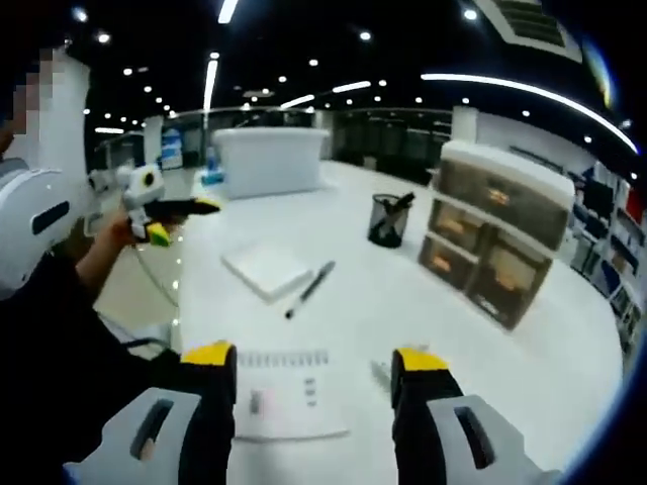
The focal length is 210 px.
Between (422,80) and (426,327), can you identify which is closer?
(426,327)

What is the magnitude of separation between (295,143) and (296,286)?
584 mm

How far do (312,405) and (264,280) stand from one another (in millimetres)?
221

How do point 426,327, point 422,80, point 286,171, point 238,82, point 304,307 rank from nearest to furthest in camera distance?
point 426,327
point 304,307
point 286,171
point 422,80
point 238,82

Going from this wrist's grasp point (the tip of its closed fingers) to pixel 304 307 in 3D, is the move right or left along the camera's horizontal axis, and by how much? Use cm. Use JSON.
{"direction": "left", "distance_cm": 2.9}

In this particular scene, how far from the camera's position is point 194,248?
490 millimetres

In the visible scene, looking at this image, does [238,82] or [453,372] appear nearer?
[453,372]

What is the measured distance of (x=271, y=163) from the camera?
0.709 metres

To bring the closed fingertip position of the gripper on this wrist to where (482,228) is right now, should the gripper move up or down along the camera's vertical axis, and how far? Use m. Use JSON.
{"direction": "up", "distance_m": 0.086}

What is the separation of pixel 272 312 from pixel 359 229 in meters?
0.401

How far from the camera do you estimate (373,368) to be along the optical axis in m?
0.195

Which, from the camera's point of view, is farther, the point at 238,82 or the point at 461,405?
the point at 238,82

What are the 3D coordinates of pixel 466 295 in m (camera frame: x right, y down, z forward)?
(0.248, 0.076, 0.287)

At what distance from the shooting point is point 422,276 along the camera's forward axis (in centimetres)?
38.2

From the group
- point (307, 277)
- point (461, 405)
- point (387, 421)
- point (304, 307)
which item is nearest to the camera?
point (461, 405)

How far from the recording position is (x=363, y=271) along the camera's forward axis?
1.331ft

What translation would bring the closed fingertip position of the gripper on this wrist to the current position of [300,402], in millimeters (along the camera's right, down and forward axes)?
(-26, 79, 25)

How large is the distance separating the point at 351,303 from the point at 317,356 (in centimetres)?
12.1

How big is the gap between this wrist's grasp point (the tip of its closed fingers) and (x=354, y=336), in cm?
13.3

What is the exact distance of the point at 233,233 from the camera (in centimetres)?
55.9

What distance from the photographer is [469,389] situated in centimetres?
14.6

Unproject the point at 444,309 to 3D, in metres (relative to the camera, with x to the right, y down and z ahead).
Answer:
(0.199, 0.094, 0.284)

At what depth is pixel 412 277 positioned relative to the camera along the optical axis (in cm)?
38.3

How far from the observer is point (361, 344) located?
0.763 feet

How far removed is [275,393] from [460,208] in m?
0.341

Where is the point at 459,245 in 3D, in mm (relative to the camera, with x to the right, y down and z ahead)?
(225, -7, 286)

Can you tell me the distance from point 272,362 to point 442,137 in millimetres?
4805
